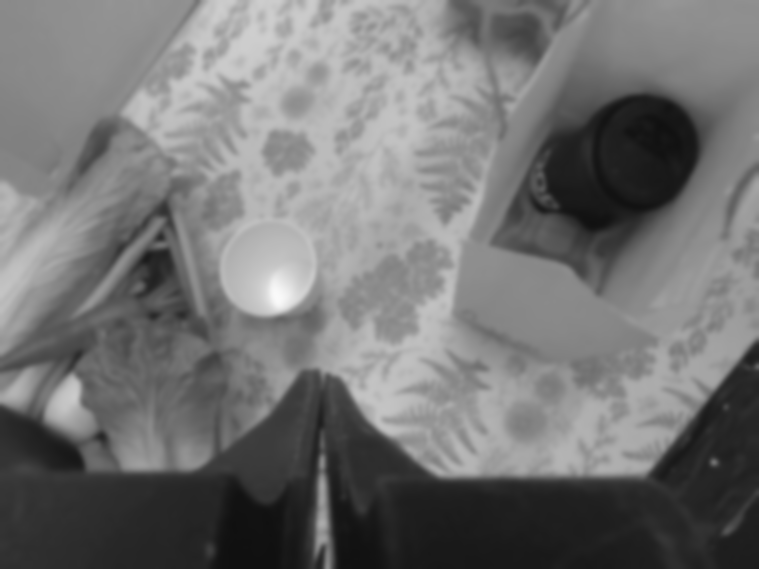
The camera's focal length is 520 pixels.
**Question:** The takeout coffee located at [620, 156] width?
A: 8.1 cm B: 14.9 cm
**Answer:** A

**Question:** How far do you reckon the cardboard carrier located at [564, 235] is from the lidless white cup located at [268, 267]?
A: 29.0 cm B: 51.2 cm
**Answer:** A

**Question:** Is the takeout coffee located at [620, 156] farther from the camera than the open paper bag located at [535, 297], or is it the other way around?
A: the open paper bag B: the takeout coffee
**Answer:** B

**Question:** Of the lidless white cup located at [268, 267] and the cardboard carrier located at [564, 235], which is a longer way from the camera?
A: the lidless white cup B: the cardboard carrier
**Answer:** A

